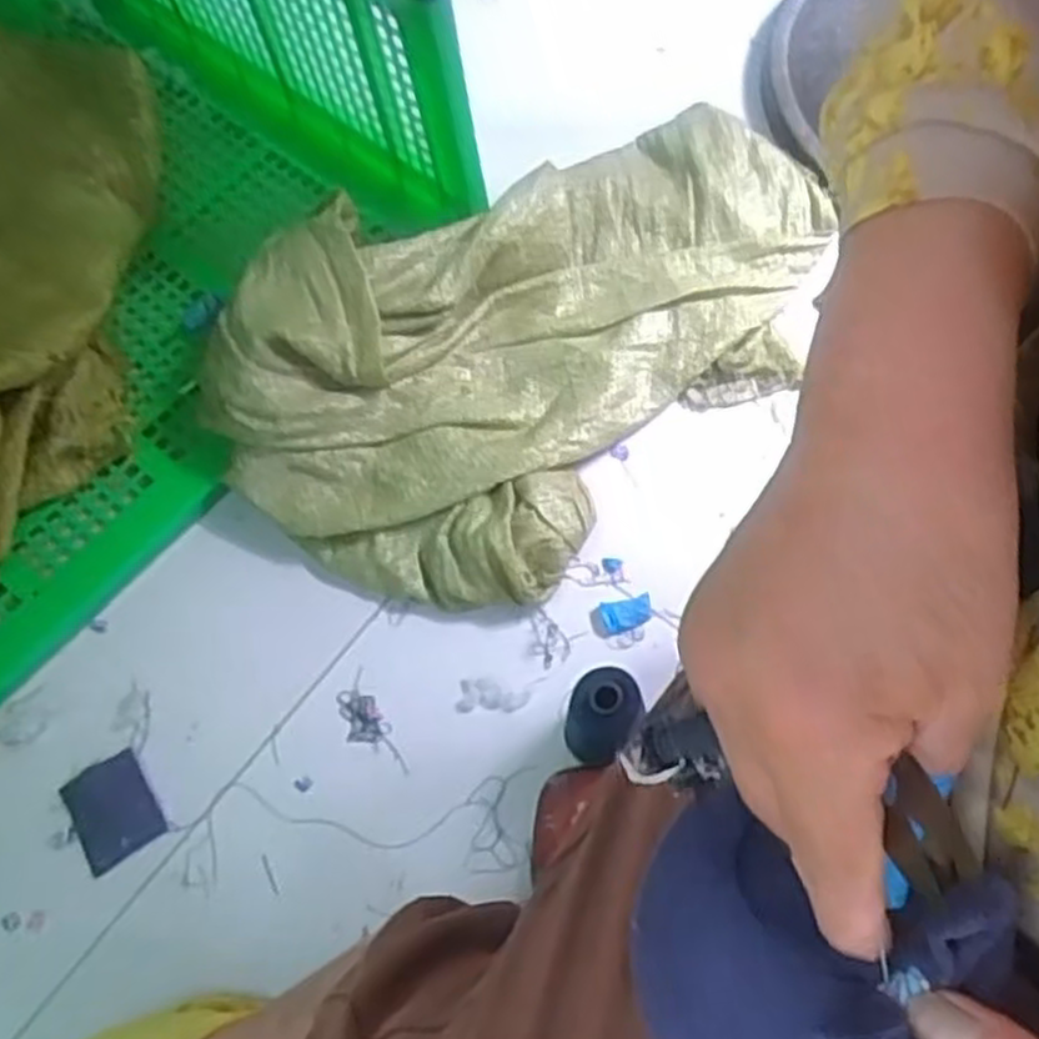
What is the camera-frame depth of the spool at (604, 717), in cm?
74.6
